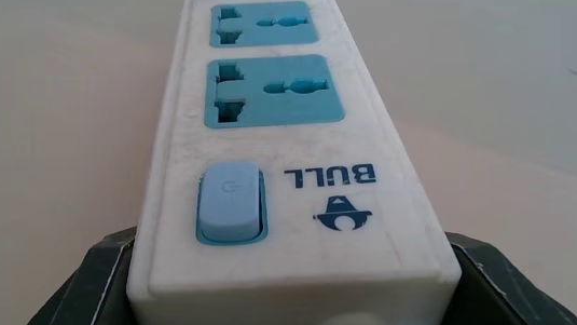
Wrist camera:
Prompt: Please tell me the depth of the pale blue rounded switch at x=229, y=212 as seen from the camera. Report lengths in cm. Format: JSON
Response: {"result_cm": 7.3}

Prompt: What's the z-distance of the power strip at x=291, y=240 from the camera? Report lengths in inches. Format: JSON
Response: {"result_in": 2.8}

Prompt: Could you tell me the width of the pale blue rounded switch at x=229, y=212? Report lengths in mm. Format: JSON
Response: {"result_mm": 11}

